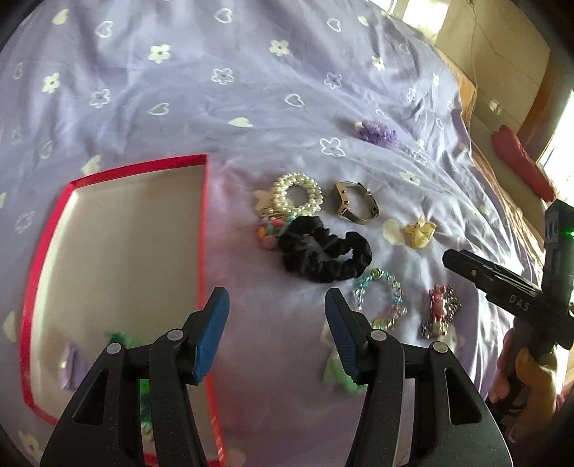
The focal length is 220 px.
From this photo, how wide is the black scrunchie?
Approx. 4.7 centimetres.
Actual length of the black scrunchie, please.
Approx. 8.4 centimetres.
In this image, which is closer: the yellow clip or the black scrunchie?
The black scrunchie.
